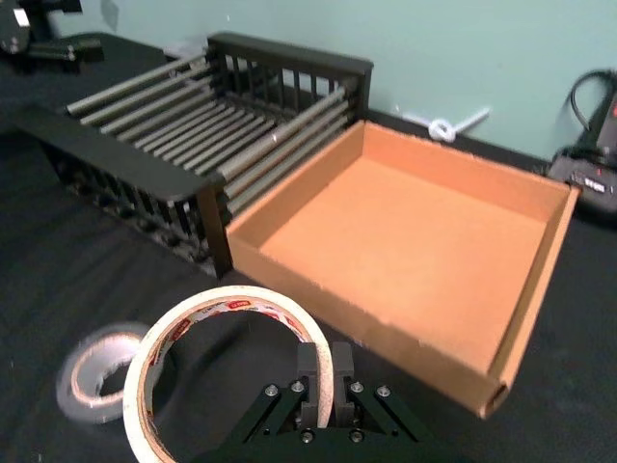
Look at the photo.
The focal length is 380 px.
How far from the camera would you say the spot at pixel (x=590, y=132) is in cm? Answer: 32.9
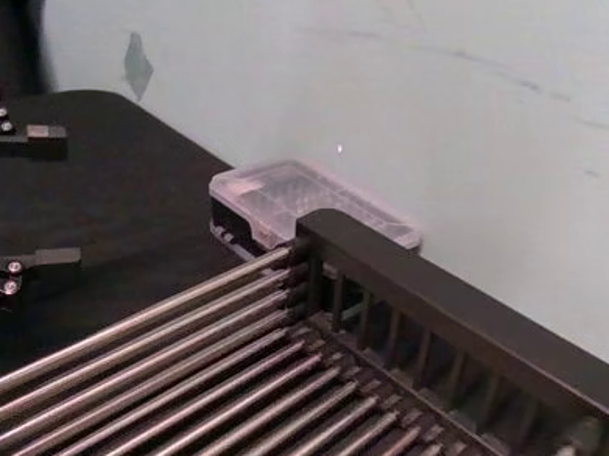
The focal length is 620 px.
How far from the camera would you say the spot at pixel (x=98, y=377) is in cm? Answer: 31.9
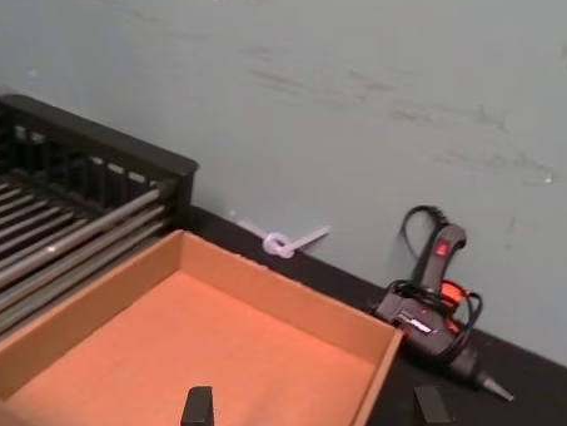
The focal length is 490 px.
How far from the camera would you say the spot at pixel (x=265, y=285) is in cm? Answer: 39.3
